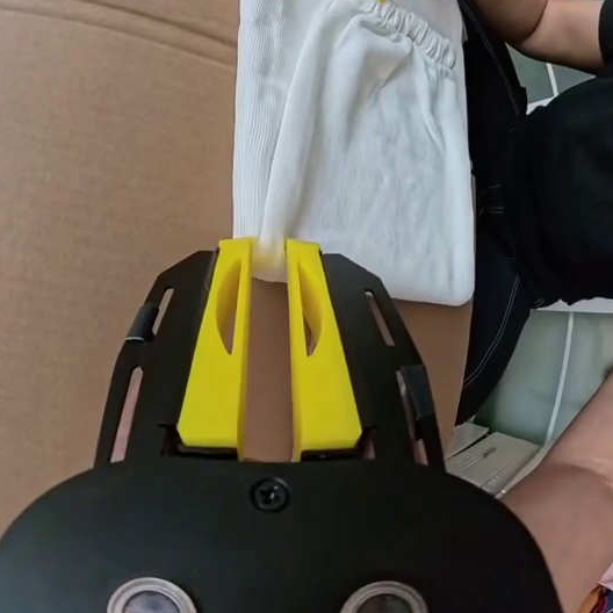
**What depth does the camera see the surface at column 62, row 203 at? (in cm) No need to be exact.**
The depth of the surface at column 62, row 203 is 18 cm.

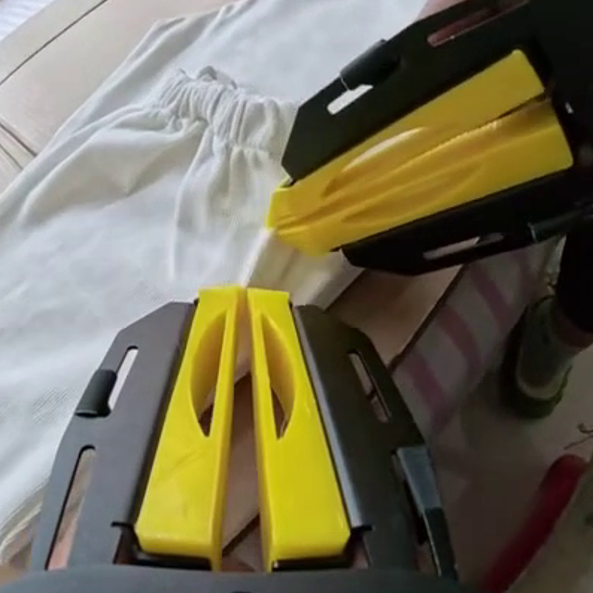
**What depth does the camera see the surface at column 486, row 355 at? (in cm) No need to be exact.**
The depth of the surface at column 486, row 355 is 32 cm.

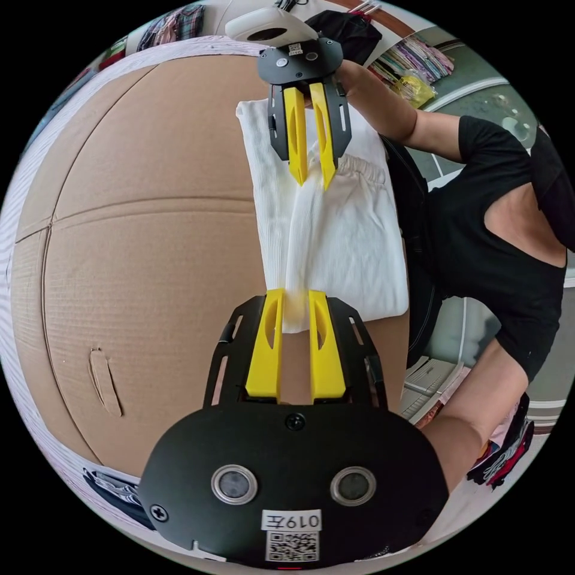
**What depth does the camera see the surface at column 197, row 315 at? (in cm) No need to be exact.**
The depth of the surface at column 197, row 315 is 22 cm.

